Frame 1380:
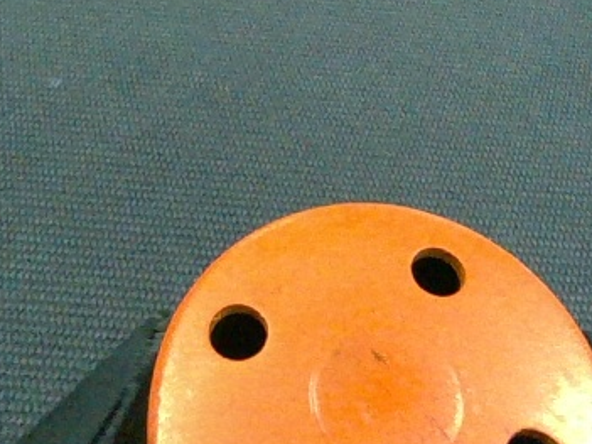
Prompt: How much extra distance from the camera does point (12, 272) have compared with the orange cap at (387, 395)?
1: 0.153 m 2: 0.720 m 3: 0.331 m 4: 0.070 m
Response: 4

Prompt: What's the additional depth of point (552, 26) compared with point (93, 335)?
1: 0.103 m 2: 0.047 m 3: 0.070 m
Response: 3

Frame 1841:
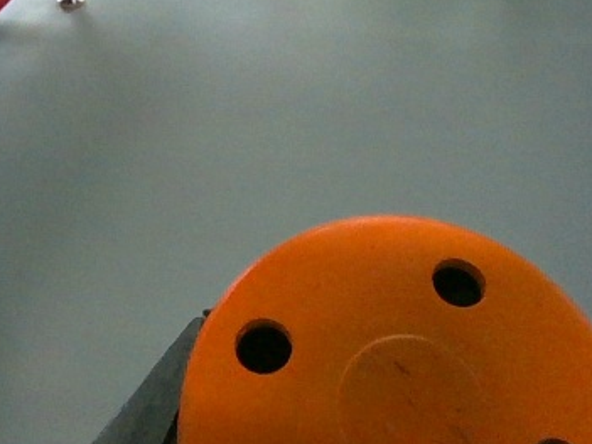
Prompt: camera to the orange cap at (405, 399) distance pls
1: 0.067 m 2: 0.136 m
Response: 1

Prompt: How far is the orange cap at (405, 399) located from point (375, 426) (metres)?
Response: 0.004 m

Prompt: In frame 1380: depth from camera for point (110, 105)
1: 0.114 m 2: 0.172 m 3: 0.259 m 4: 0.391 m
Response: 2

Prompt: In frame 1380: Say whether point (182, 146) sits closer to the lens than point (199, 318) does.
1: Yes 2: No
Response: 2

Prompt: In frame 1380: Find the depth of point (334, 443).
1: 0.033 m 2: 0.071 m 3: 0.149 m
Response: 2

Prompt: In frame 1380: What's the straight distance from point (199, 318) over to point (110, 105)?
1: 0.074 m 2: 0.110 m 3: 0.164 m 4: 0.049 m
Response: 2

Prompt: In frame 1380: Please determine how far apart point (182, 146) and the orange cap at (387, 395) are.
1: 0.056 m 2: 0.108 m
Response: 2

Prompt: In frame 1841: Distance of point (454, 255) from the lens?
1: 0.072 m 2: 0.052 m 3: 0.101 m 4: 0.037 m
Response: 1

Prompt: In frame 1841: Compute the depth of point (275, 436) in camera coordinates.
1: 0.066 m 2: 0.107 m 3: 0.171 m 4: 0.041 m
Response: 1

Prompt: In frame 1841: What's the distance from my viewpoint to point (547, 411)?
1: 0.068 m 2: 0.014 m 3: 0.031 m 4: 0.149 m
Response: 1

